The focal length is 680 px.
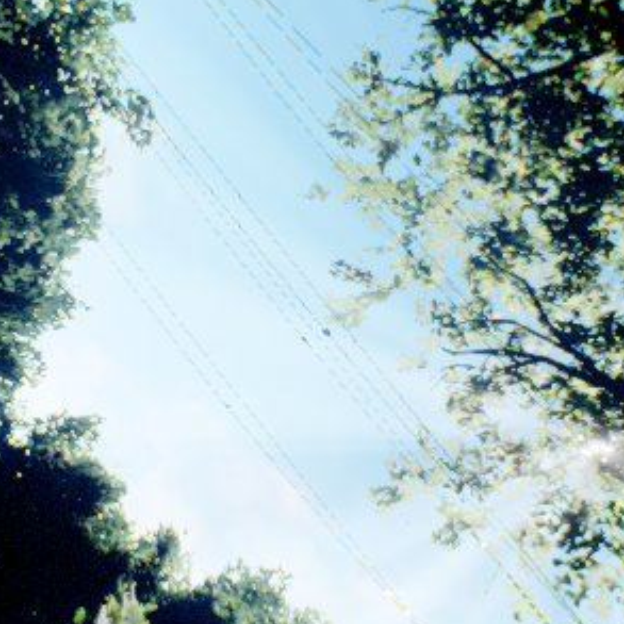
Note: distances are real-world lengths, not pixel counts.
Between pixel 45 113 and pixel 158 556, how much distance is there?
2950 cm

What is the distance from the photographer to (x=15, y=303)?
4607 centimetres

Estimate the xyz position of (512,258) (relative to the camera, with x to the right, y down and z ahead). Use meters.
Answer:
(4.13, -1.10, 14.73)

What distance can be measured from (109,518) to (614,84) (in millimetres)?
52193

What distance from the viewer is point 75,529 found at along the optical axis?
53.0 metres

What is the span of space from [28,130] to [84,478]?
2954 cm

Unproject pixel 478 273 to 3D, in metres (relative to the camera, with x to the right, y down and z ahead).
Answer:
(3.19, -0.74, 13.69)

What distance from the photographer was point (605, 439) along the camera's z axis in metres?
13.7

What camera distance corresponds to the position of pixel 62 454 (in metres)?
54.1

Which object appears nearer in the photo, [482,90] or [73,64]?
[482,90]

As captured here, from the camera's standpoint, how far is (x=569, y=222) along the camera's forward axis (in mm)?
12156

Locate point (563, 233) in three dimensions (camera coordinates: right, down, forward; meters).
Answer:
(4.28, -1.35, 12.20)

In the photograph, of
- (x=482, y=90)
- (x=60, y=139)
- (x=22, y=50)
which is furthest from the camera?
(x=60, y=139)

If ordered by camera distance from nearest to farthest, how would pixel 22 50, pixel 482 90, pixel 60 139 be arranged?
1. pixel 482 90
2. pixel 22 50
3. pixel 60 139

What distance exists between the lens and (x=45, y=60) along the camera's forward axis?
36.2 metres

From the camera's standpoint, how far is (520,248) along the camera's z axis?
45.8 ft

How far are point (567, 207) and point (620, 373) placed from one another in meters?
4.68

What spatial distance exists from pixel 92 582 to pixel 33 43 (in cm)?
3401

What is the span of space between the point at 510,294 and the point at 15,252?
4116cm

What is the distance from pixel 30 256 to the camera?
150 ft

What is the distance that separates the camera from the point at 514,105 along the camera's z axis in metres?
12.1

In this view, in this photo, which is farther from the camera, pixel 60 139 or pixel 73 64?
pixel 60 139
